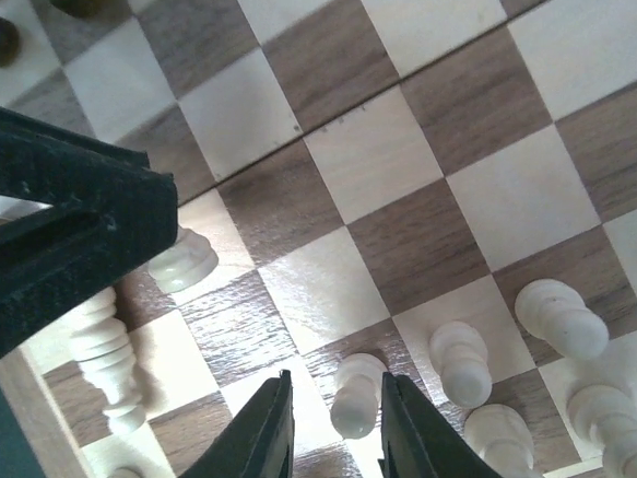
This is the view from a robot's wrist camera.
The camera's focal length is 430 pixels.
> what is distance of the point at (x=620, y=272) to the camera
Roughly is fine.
approximately 11 centimetres
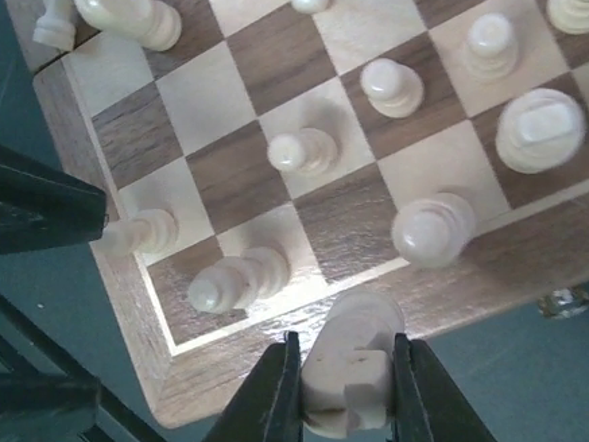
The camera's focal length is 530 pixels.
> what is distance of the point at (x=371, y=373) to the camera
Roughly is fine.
approximately 8 centimetres
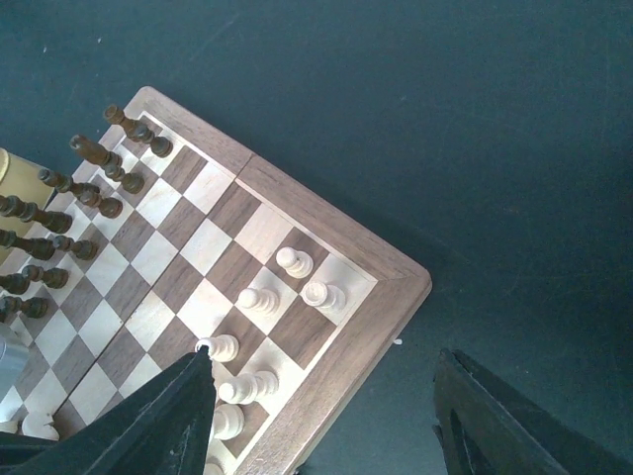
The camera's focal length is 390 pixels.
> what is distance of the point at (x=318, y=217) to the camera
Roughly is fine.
approximately 24 centimetres
